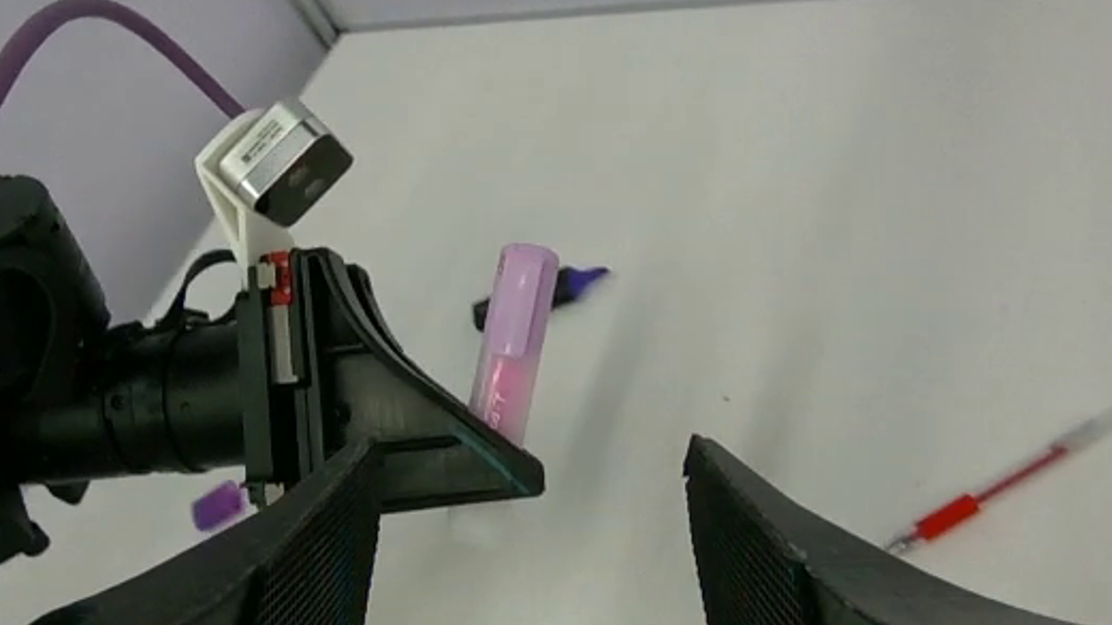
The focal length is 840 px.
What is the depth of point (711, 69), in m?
0.64
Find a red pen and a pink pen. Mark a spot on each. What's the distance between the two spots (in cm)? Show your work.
Red pen: at (1091, 429), depth ≈ 39.8 cm
Pink pen: at (528, 267), depth ≈ 32.4 cm
Gap across the image ≈ 27.9 cm
Depth gap = 39.8 - 32.4 = 7.4 cm
Straight-line distance = sqrt(gap across the image^2 + depth gap^2) = sqrt(27.9^2 + 7.4^2) = 28.9 cm
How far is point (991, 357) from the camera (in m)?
0.44
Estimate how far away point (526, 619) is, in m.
0.46
